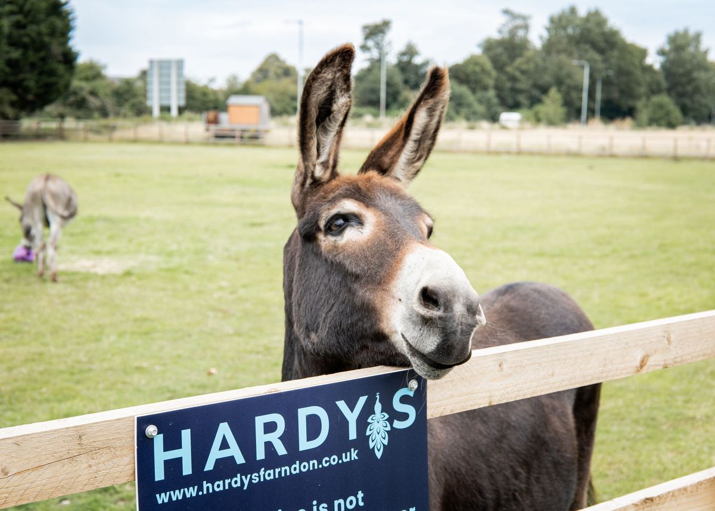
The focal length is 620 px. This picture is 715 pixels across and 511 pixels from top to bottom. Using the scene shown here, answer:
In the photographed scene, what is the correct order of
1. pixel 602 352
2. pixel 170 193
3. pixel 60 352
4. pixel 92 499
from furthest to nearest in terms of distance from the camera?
pixel 170 193 → pixel 60 352 → pixel 92 499 → pixel 602 352

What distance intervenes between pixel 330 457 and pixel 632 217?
15767 millimetres

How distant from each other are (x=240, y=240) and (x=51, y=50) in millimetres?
41931

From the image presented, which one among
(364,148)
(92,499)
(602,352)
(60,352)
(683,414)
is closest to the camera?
(602,352)

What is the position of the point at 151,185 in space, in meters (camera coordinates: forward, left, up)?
(19.88, 6.61, 2.26)

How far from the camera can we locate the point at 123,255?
1083cm

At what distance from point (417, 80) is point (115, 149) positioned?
1613 inches

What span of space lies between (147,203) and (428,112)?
15.1m

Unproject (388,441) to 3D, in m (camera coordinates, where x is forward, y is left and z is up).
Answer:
(1.83, -0.09, -0.55)

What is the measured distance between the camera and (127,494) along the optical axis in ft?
13.8

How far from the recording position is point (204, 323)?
7.56m

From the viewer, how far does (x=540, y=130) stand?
174 feet

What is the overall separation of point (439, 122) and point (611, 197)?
18.6m

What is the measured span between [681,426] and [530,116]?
69627mm

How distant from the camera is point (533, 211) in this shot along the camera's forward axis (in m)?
16.3

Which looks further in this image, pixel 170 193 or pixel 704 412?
pixel 170 193

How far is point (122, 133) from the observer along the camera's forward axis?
45219 millimetres

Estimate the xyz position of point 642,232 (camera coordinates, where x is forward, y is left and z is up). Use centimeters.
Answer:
(1375, -633, 50)

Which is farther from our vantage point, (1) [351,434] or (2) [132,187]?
(2) [132,187]

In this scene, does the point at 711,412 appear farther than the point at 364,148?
No

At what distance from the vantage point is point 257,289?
8969 millimetres

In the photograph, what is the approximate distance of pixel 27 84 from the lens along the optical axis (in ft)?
144

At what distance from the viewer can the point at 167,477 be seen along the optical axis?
1499 millimetres
